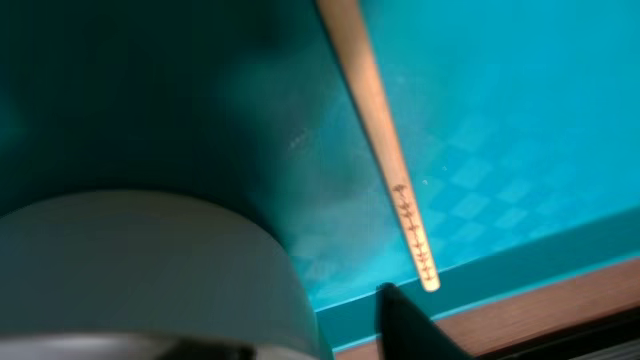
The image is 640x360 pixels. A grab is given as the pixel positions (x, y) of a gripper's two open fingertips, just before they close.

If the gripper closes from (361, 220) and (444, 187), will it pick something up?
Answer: Yes

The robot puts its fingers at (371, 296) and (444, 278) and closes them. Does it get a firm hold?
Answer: No

